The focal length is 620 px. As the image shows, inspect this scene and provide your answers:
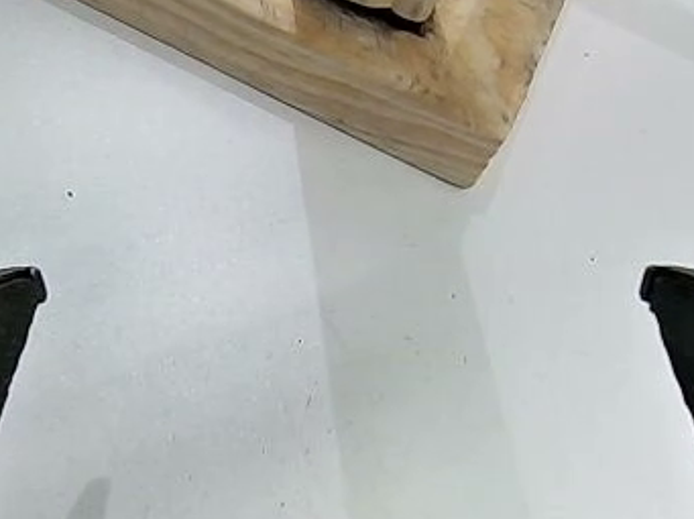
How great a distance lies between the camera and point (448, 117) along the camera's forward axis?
15.8cm

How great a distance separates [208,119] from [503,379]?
0.107m

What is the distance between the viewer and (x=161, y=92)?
0.174 meters

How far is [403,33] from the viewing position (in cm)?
16.1

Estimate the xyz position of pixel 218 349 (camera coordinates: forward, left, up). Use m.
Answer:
(0.151, 0.031, -0.022)

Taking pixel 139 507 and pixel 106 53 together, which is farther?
pixel 106 53

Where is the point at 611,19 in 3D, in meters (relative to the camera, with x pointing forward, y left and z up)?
(0.214, -0.092, 0.084)

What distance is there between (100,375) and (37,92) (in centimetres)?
8.0

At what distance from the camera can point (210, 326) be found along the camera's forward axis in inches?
6.02

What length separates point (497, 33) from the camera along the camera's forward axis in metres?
0.167

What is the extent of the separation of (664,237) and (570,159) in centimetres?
3.5

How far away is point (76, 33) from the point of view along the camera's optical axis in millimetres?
176

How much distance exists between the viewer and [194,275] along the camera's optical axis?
15.6 centimetres

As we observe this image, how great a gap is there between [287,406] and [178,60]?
4.08 inches

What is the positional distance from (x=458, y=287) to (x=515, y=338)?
20 mm

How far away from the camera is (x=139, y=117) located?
0.556 ft

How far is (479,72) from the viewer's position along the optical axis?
16.1 centimetres

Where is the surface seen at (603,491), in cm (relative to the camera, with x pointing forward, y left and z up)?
(15.2, -6.3, -5.7)

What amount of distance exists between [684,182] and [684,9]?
7.4 centimetres
